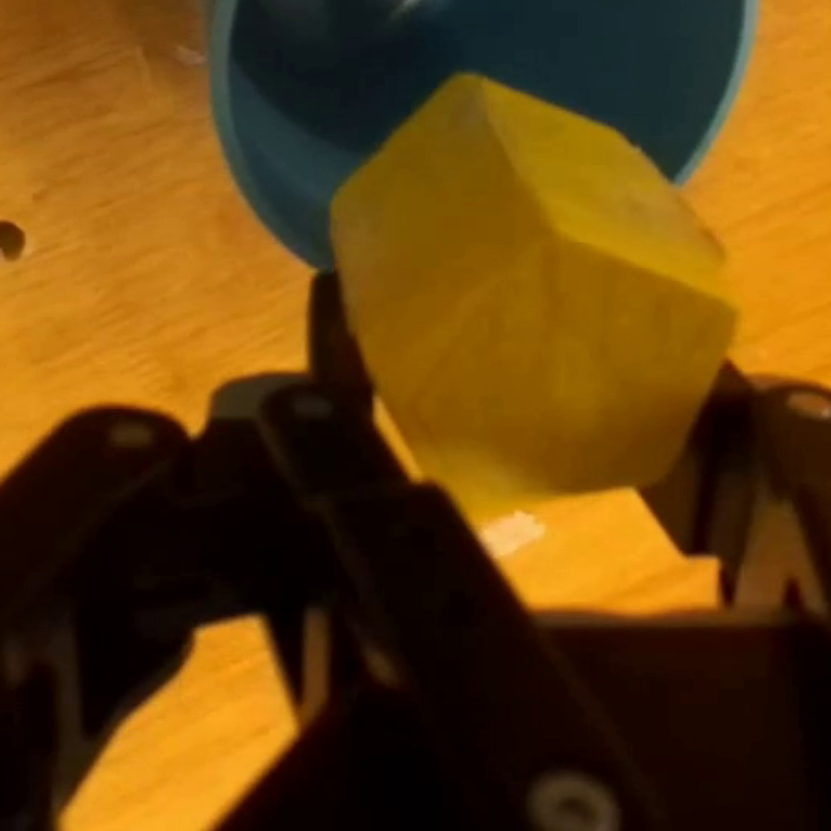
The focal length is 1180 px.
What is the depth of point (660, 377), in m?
0.126
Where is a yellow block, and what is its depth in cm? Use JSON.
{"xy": [539, 304], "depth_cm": 12.2}
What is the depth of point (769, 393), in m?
0.129
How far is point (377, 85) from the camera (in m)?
0.239
